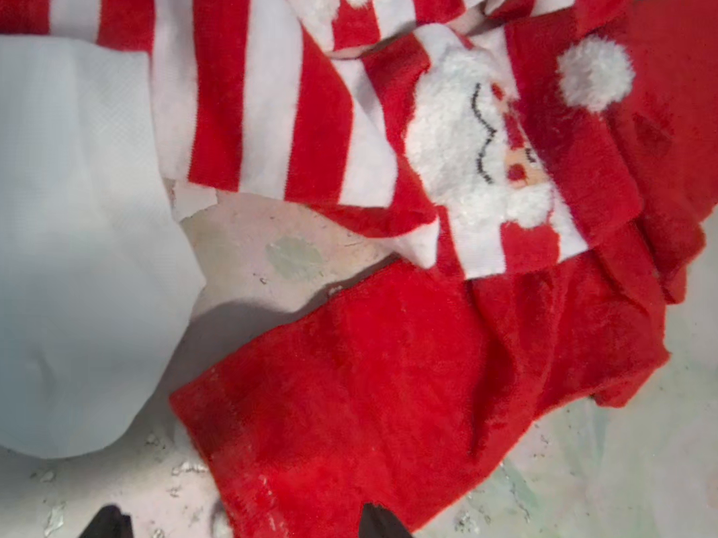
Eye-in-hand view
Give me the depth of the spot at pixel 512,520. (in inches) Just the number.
7.7
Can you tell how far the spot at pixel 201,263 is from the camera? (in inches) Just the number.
5.2
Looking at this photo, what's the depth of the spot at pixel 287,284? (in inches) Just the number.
5.8
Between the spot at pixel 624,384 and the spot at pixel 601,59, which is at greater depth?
spot at pixel 624,384
